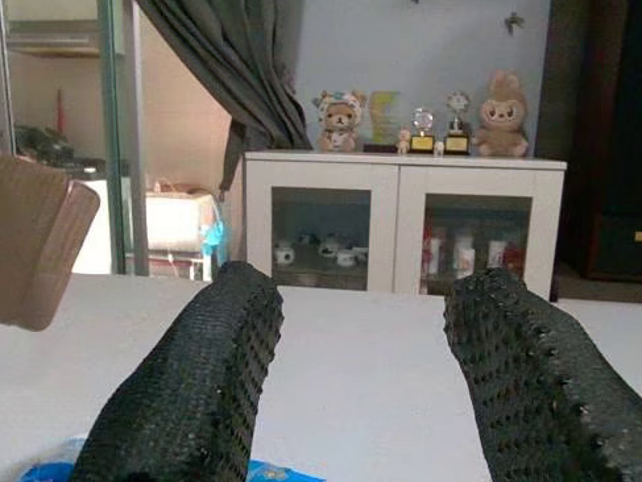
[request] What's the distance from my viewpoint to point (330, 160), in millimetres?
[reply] Approx. 1145 mm.
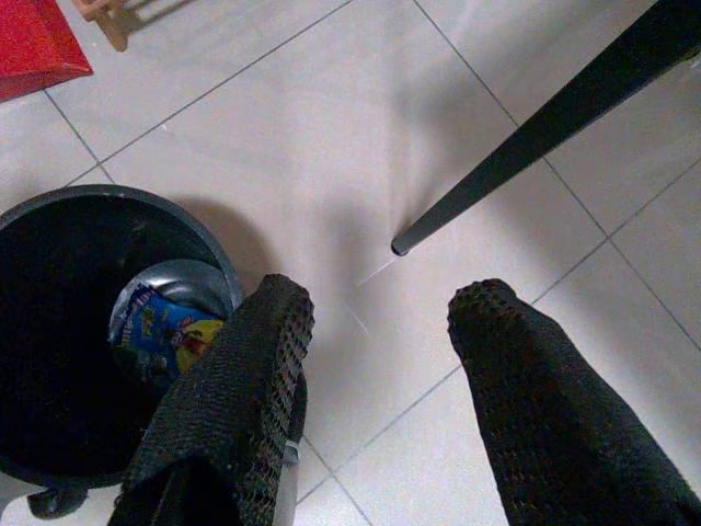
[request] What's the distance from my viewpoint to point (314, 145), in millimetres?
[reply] Approx. 646 mm.
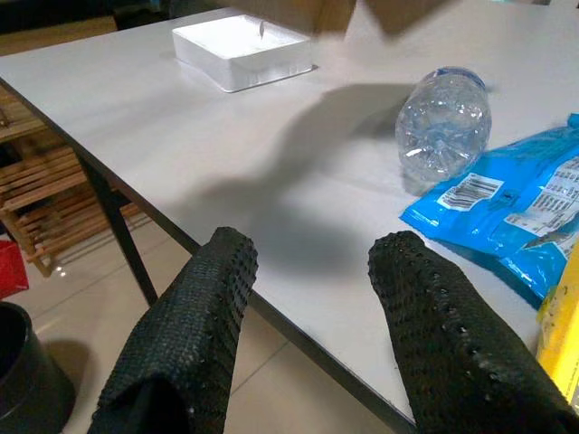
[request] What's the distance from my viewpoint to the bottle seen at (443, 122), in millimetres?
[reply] Approx. 213 mm.
